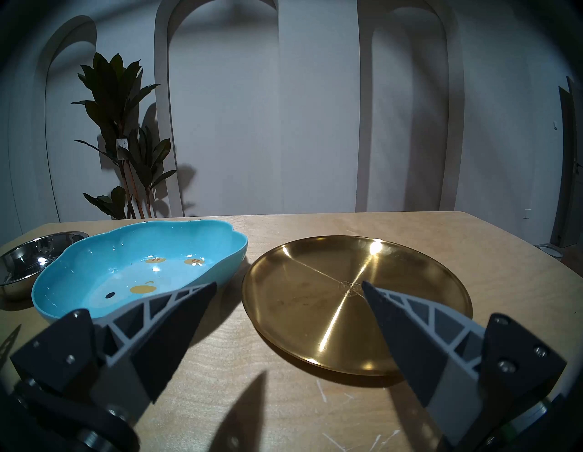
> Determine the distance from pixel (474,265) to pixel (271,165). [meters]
Around 1.469 meters.
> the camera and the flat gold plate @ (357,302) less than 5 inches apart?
No
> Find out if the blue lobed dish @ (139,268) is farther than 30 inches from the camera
No
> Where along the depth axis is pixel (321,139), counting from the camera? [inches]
Somewhere near 54.4 inches.
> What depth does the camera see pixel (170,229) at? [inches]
12.6 inches.
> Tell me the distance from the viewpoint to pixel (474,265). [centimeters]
The camera is 26.7 centimeters from pixel (474,265).
